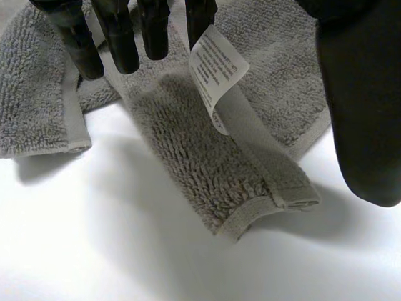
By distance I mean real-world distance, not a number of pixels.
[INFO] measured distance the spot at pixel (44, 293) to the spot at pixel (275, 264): 120 millimetres
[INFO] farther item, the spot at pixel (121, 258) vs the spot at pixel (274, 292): the spot at pixel (121, 258)
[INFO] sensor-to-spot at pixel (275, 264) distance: 132 millimetres
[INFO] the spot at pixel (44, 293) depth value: 149 millimetres
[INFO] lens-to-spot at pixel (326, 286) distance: 122 millimetres
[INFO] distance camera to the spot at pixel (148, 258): 149 millimetres
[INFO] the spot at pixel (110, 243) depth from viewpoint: 160 millimetres
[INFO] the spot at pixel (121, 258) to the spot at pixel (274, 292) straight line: 80 millimetres
